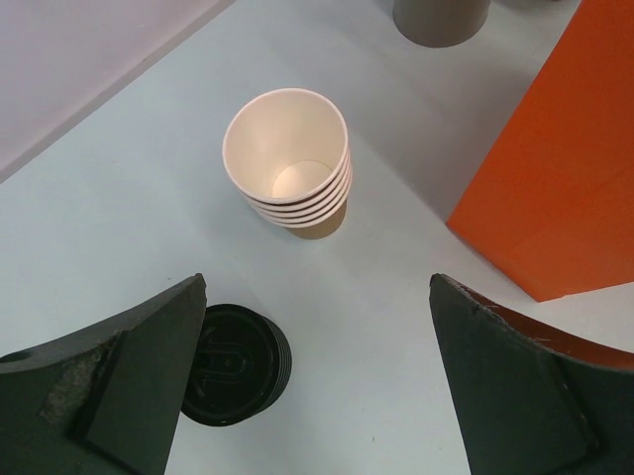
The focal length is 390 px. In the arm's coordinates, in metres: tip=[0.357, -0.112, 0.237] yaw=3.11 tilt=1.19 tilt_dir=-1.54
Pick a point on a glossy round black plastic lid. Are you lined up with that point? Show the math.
Glossy round black plastic lid: pixel (241, 368)
Where the gripper would land if it went straight down: (355, 330)
Error right in the picture ≈ -0.086 m
Error up in the picture ≈ -0.033 m
Picture right, in the arm's axes = (cos(yaw), sin(yaw)) = (cos(3.11), sin(3.11)) = (-1.000, 0.032)
Picture up, in the arm's axes = (-sin(yaw), cos(yaw)) = (-0.032, -1.000)
Move = error right * picture right + error up * picture up = -0.086 * (-1.000, 0.032) + (-0.033) * (-0.032, -1.000) = (0.087, 0.030) m
Goal = tip + move = (0.357, -0.112) + (0.087, 0.030) = (0.444, -0.082) m
Length of the move = sqrt(0.087^2 + 0.030^2) = 0.092 m
Lined up (within 0.02 m)? 0.092 >= 0.02, so no
